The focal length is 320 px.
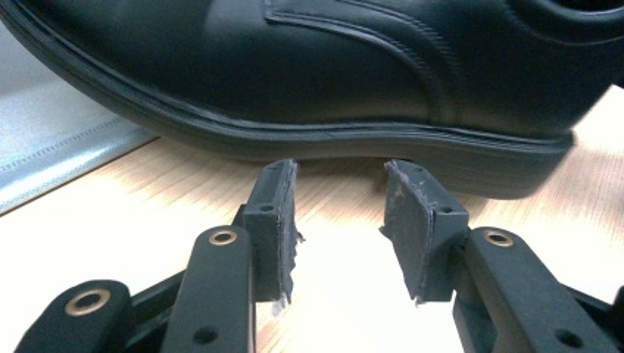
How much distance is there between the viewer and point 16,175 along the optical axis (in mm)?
163

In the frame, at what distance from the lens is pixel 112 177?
0.17m

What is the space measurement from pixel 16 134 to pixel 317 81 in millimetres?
178

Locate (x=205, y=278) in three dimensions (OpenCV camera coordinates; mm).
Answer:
(-19, 19, 58)

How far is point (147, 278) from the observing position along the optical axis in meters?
0.14

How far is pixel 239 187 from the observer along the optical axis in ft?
0.60

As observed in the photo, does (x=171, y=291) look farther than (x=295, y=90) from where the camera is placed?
No

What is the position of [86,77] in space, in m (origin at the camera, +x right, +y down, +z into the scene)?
(-0.094, -0.042, 0.133)

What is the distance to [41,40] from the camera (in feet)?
0.43

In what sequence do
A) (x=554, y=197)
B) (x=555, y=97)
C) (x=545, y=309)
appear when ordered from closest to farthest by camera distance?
(x=545, y=309)
(x=555, y=97)
(x=554, y=197)

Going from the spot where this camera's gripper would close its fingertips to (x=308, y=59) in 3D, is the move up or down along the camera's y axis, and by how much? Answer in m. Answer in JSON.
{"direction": "up", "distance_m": 0.052}

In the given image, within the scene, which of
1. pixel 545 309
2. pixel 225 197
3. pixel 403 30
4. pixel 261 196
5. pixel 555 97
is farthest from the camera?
pixel 225 197

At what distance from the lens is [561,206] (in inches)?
8.49

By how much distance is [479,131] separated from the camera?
138mm

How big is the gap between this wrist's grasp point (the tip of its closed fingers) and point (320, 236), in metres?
0.07

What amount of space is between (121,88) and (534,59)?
0.544 ft

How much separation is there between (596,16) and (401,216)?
0.335 feet

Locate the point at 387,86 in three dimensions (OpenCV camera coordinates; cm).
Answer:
(3.1, -3.6, 12.9)

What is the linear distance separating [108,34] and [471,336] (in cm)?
15.7

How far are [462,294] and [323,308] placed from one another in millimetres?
90

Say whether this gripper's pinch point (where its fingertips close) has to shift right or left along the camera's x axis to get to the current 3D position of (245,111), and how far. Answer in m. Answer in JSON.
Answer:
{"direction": "left", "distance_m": 0.038}

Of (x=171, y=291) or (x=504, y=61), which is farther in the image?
(x=504, y=61)

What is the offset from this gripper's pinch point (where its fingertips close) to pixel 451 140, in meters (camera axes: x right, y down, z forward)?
(0.047, -0.021, 0.019)

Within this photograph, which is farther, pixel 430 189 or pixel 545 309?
pixel 430 189

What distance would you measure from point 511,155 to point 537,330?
115mm

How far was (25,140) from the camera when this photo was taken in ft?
0.58

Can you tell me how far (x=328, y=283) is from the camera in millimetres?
157
